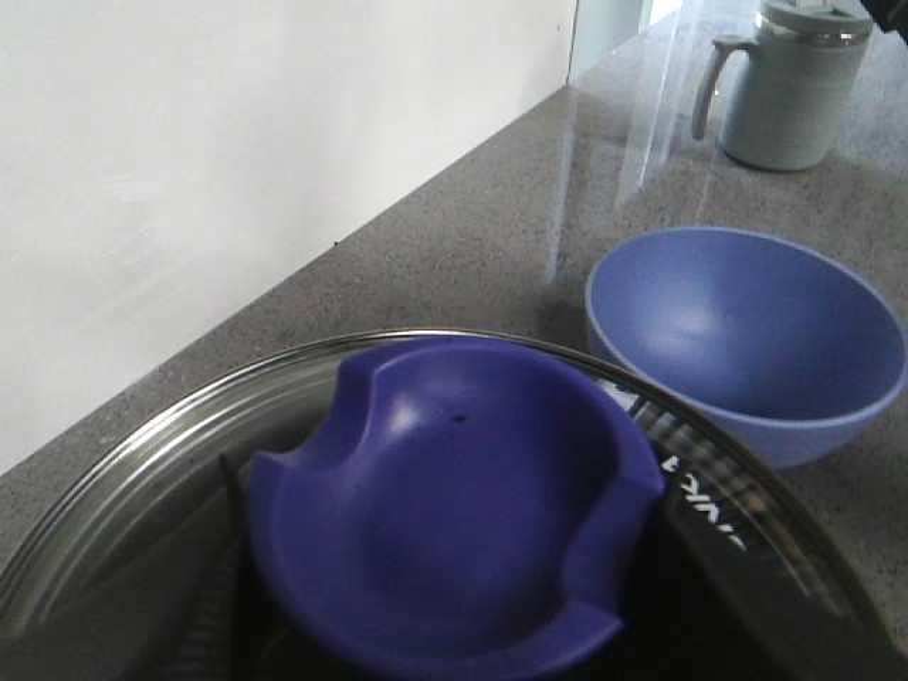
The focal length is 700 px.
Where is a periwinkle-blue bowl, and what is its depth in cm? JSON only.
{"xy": [745, 322], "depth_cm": 40.5}
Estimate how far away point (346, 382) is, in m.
0.117
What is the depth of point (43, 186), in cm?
30.0
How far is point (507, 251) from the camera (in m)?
0.490
